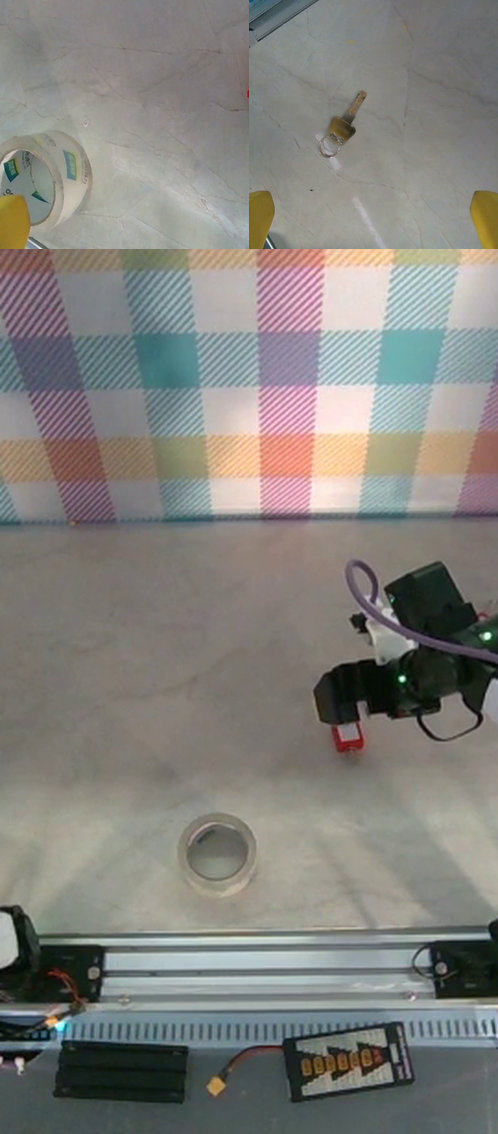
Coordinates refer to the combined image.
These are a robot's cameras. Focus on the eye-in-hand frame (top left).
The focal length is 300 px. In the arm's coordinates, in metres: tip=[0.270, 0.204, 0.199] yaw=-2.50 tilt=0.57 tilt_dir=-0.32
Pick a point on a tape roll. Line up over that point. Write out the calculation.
Tape roll: pixel (42, 177)
Going straight down, the gripper lands at: (229, 135)
Error right in the image ~ -0.215 m
Error up in the image ~ -0.055 m
Image right, in the arm's axes = (cos(yaw), sin(yaw)) = (cos(-2.50), sin(-2.50)) = (-0.801, -0.598)
Image up, in the arm's axes = (-sin(yaw), cos(yaw)) = (0.598, -0.801)
Move = error right * image right + error up * image up = -0.215 * (-0.801, -0.598) + (-0.055) * (0.598, -0.801) = (0.139, 0.173) m
New position = tip + move = (0.270, 0.204) + (0.139, 0.173) = (0.409, 0.377) m
Distance to move = sqrt(0.139**2 + 0.173**2) = 0.222 m
Lined up to begin with (within 0.02 m)? 0.222 >= 0.02, so no
